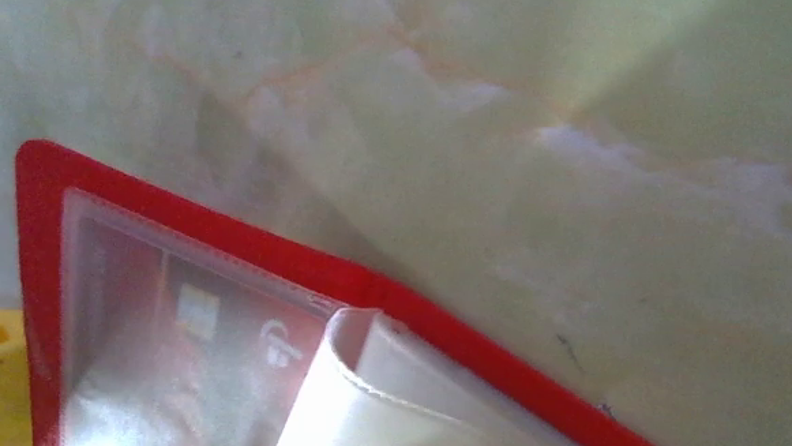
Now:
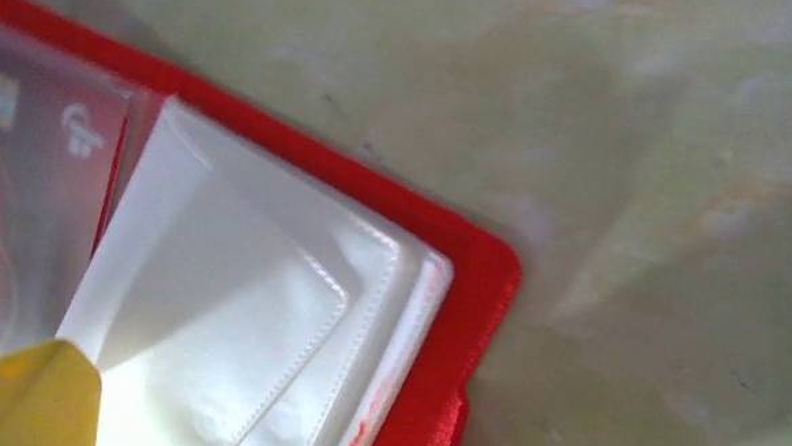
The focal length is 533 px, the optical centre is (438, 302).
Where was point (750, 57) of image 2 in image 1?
out of view
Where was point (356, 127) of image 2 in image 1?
[593, 381]
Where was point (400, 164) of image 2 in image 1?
[643, 436]
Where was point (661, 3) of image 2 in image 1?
out of view
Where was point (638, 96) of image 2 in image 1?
out of view
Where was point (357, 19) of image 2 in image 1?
[615, 265]
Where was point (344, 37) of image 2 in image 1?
[593, 280]
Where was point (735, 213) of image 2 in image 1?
out of view
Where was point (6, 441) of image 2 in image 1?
out of view
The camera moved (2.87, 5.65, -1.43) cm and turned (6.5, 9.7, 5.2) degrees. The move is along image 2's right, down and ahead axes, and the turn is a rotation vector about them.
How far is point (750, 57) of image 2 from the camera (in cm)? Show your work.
In image 1: out of view, so can't triangulate
Estimated depth ≈ 8.1 cm
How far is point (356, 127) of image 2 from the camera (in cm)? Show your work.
In image 1: (593, 381)
Lens distortion: small
Corrected for the turn = (593, 381) rotated by (-6.5, -9.7, -5.2) degrees = (510, 430)
Disparity in y = 430 - 127 = 303 px
Pixels from centre = 430 - 302 = 128 px
Depth = (focal length * move down - pixels from centre * move ahead) / disparity = (533 * 5.65 - 128 * (-1.43)) / 303 = (3011.45 - (-183.04)) / 303 = 3194.49 / 303 = 10.5 cm
